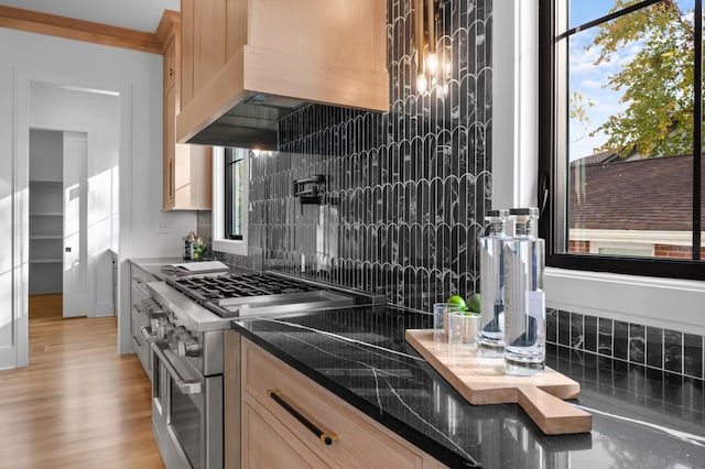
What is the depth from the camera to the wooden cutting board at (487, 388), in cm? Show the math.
Edges: (405, 339), (591, 415)
Physical size parallel to the image plane: about 34.4 cm
Size in pixels = sqrt((591 - 405)^2 + (415 - 339)^2) = 201 px
Focal length: about 470 px
Depth = focal length * physical size / size in pixels = 470 * 34.4 / 201 = 80.4 cm
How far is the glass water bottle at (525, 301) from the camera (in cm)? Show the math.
Edges: (525, 208), (524, 375)
Physical size parallel to the image plane: about 30.6 cm
Size in pixels = sqrt((525 - 524)^2 + (375 - 208)^2) = 167 px
Depth = focal length * physical size / size in pixels = 470 * 30.6 / 167 = 86.1 cm
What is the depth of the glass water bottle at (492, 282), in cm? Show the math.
Edges: (494, 210), (490, 354)
Physical size parallel to the image plane: about 30.0 cm
Size in pixels = sqrt((494 - 490)^2 + (354 - 210)^2) = 144 px
Depth = focal length * physical size / size in pixels = 470 * 30.0 / 144 = 97.9 cm
